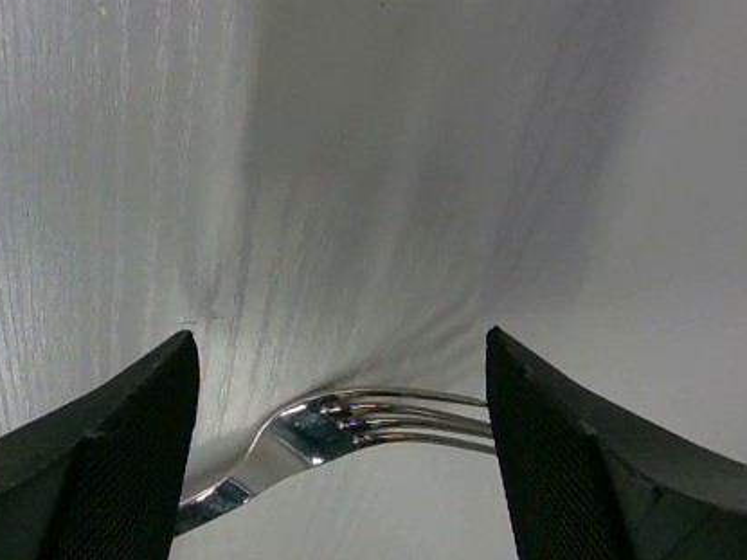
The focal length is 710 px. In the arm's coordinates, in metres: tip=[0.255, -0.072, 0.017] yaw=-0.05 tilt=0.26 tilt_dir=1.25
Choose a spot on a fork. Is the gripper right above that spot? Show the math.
Fork: at (315, 429)
Going straight down, the gripper lands at: (334, 305)
Offset right in the picture ≈ -0.006 m
Offset up in the picture ≈ -0.041 m
Picture right, in the arm's axes = (cos(yaw), sin(yaw)) = (cos(-0.05), sin(-0.05)) = (0.999, -0.050)
Picture up, in the arm's axes = (-sin(yaw), cos(yaw)) = (0.050, 0.999)
Move = offset right × picture right + offset up × picture up = -0.006 × (0.999, -0.050) + (-0.041) × (0.050, 0.999) = (-0.008, -0.041) m
Goal = tip + move = (0.255, -0.072) + (-0.008, -0.041) = (0.247, -0.113) m
Length of the move = √((-0.008)² + (-0.041)²) = 0.042 m
Lined up (within 0.02 m)? 0.042 ≥ 0.02, so no
